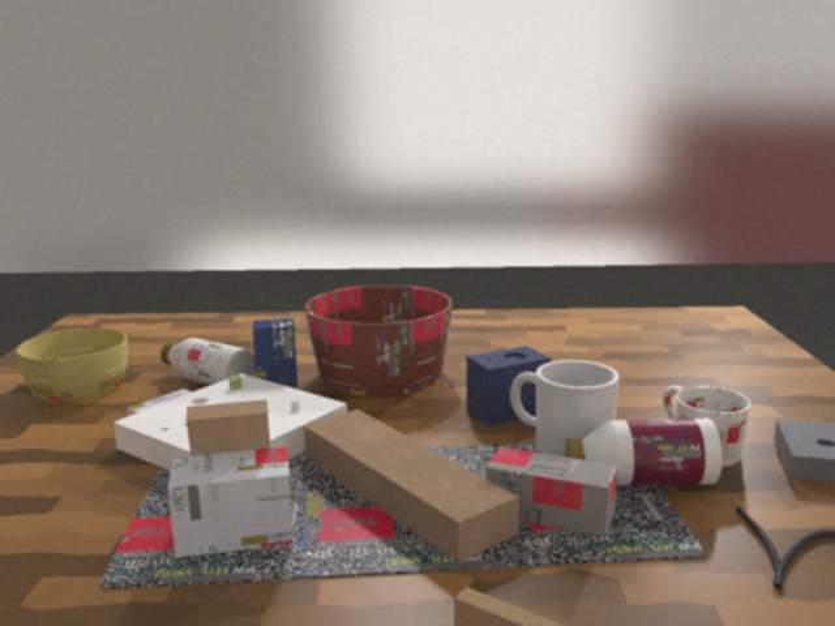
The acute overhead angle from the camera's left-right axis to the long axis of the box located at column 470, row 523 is 52 deg.
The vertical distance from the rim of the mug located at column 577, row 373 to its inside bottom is 0.083 m.
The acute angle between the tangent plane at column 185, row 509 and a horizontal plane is 90 deg.
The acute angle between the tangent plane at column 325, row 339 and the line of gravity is 8 deg.
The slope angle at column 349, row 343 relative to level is 83 deg.
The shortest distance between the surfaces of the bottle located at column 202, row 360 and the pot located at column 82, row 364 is 0.042 m.
